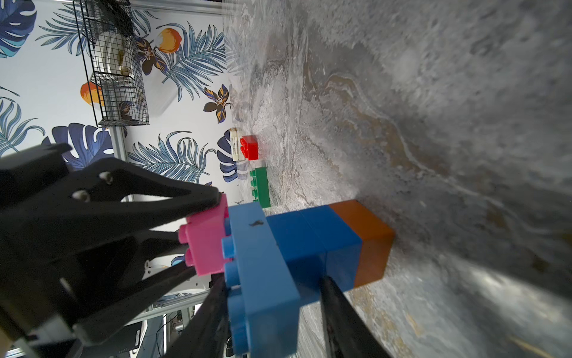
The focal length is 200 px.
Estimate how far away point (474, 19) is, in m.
0.062
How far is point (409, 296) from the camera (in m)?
0.096
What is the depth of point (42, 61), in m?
0.589
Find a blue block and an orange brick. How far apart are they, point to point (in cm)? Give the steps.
Blue block: at (265, 301), depth ~ 6.4 cm
Orange brick: at (376, 234), depth ~ 9.7 cm
Gap across the image ~ 5.3 cm
Depth gap = 9.7 - 6.4 = 3.3 cm
Straight-line distance = sqrt(gap across the image**2 + depth gap**2) = sqrt(5.3**2 + 3.3**2) = 6.2 cm
